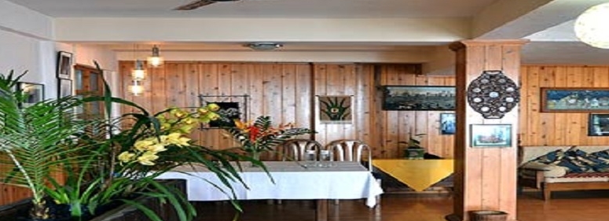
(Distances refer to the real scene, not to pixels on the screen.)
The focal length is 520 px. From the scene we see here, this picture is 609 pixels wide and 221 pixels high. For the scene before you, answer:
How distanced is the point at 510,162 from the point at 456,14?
167cm

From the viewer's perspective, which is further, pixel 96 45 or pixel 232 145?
pixel 232 145

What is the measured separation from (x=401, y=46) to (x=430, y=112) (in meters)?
1.66

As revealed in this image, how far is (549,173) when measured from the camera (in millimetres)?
7082

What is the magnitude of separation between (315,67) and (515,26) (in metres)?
4.24

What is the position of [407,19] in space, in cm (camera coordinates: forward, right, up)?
(539, 108, 94)

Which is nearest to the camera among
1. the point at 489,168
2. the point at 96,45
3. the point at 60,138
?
the point at 60,138

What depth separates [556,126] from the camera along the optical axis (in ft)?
26.9

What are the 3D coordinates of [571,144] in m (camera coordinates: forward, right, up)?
(8.21, 4.37, -0.55)

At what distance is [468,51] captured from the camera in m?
5.32

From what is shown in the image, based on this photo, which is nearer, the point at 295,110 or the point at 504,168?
the point at 504,168

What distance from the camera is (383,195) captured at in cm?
763

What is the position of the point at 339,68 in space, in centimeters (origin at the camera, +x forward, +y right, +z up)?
(831, 58, 66)

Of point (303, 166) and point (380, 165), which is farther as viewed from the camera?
point (380, 165)

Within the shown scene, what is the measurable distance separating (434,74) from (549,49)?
2.22 meters

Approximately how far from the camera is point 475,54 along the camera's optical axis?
5.33 meters

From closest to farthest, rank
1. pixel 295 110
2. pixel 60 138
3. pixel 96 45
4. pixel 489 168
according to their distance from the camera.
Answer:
pixel 60 138 < pixel 489 168 < pixel 96 45 < pixel 295 110

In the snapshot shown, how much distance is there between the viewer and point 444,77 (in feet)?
27.4

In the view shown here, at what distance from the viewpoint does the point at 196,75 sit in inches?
330

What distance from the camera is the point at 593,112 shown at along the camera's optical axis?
8.17 m

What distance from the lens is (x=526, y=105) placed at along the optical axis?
8.17 metres

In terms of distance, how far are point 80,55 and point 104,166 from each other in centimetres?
455

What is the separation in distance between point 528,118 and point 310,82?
140 inches
